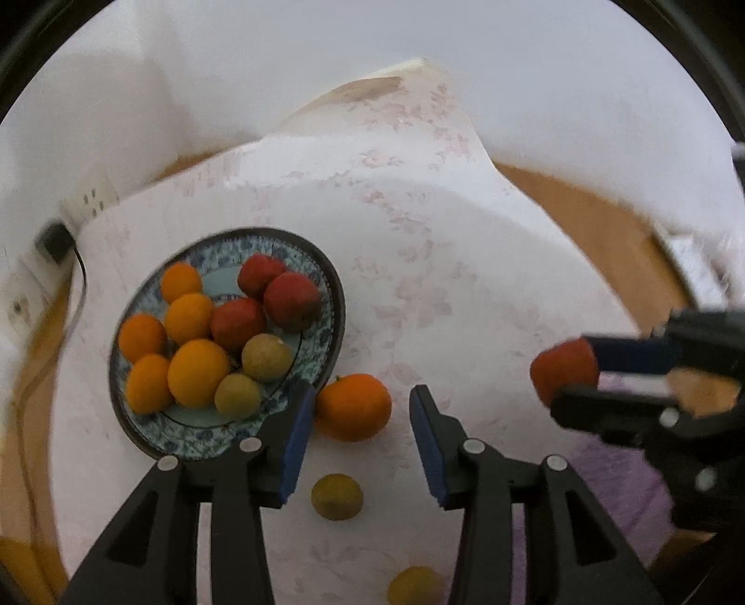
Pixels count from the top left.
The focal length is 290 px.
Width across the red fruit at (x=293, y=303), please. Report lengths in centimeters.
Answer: 3.0 cm.
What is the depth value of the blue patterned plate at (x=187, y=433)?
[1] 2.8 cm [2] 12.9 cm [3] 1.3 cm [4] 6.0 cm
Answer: 2
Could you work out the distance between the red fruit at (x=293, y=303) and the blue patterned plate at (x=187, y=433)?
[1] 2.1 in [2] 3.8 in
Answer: 2
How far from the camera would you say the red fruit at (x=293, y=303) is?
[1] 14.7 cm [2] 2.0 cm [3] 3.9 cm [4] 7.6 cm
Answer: 1
